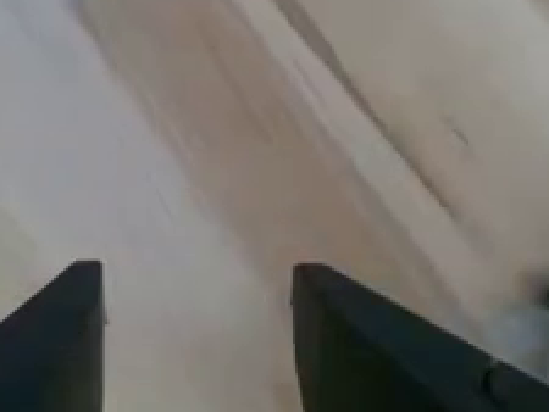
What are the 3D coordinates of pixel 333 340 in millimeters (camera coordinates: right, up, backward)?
(6, -15, -92)

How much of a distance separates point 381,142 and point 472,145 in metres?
0.020

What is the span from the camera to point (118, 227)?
20.1cm

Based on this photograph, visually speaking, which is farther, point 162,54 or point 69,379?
point 162,54

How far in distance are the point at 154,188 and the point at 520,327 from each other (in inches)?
3.58

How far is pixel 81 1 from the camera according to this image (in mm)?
209

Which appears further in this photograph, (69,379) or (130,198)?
(130,198)

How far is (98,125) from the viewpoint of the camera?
0.205 metres

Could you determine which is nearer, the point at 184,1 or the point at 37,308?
the point at 37,308

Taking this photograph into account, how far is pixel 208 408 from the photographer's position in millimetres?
195

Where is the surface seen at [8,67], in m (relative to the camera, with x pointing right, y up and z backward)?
(-0.074, 0.039, -0.209)

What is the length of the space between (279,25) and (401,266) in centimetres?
6.7

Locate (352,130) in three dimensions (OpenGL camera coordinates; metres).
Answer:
(0.018, 0.019, -0.200)

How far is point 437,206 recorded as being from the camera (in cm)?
19.6

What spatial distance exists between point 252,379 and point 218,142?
0.193 ft

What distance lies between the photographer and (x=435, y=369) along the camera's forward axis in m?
0.077

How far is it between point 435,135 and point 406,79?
1.5 centimetres

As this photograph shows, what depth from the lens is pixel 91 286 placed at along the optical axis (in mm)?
95

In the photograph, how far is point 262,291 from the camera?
19.7cm

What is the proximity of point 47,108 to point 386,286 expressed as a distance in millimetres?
98

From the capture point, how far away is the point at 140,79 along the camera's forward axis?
0.674 ft
